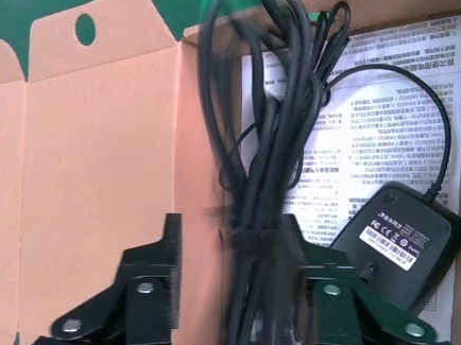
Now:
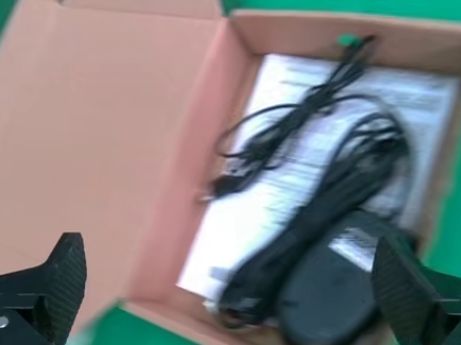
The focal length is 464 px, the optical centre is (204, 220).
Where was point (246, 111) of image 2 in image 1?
[239, 130]
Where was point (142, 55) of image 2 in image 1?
[113, 111]
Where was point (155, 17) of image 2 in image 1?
[112, 65]
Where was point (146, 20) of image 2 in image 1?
[104, 72]
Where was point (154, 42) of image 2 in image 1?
[120, 94]
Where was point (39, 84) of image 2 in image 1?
[34, 171]
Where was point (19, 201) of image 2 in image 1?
[54, 294]
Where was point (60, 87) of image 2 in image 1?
[52, 169]
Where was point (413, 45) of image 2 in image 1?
out of view
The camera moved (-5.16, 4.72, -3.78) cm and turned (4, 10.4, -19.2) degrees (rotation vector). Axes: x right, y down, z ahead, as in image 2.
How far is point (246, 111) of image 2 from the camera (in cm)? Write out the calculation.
In image 1: (239, 130)
Lens distortion: small
With the camera's turn undone = (239, 130) rotated by (-4, -10.4, 19.2) degrees = (178, 165)
Parallax in x = 178 − 246 = -68 px
Pixels from centre = 178 − 204 = -26 px
Depth = (focal length × move right − pixels from centre × move ahead) ÷ parallax = (464 × (-5.16) − (-26) × (-3.78)) ÷ (-68) = (-2394.24 − 98.28) ÷ (-68) = -2492.52 ÷ (-68) = 36.7 cm
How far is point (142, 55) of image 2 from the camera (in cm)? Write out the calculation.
In image 1: (113, 111)
Lens distortion: small
With the camera's turn undone = (113, 111) rotated by (-4, -10.4, 19.2) degrees = (63, 101)
Parallax in x = 63 − 142 = -79 px
Pixels from centre = 63 − 204 = -141 px
Depth = (focal length × move right − pixels from centre × move ahead) ÷ parallax = (464 × (-5.16) − (-141) × (-3.78)) ÷ (-79) = (-2394.24 − 532.98) ÷ (-79) = -2927.22 ÷ (-79) = 37.1 cm
